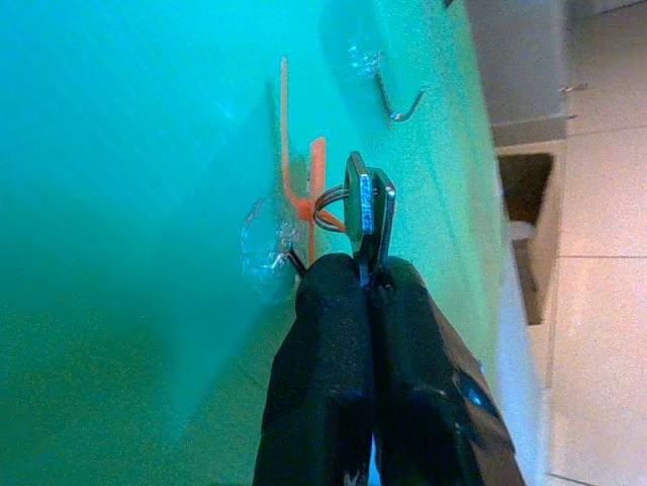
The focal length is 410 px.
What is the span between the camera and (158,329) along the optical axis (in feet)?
0.281

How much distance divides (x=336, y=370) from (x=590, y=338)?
1.021m

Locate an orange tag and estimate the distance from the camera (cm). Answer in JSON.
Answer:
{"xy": [305, 213], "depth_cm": 12.1}

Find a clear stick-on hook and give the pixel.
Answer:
[268, 249]

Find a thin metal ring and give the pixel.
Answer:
[329,208]

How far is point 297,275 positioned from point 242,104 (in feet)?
0.161

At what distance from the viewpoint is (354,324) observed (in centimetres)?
6.9

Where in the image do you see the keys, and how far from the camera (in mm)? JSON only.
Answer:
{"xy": [365, 208], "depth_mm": 88}

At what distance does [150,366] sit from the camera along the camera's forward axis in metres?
0.085

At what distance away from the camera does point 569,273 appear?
94.2 cm

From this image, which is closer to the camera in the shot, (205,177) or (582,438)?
(205,177)

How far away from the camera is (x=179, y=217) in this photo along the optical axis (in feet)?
0.289

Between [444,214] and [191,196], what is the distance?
8.98 inches

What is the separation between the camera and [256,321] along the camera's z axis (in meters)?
0.107

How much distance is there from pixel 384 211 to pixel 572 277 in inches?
40.13

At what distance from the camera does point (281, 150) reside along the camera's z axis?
116 millimetres

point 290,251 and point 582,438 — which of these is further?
point 582,438

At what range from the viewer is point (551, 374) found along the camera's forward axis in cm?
87.8

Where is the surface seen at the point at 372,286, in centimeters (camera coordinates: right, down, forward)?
(1.0, 0.9, 8.5)

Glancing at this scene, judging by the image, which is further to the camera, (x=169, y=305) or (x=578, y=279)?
(x=578, y=279)

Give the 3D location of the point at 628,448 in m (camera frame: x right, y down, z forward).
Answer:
(0.562, 0.378, 0.764)
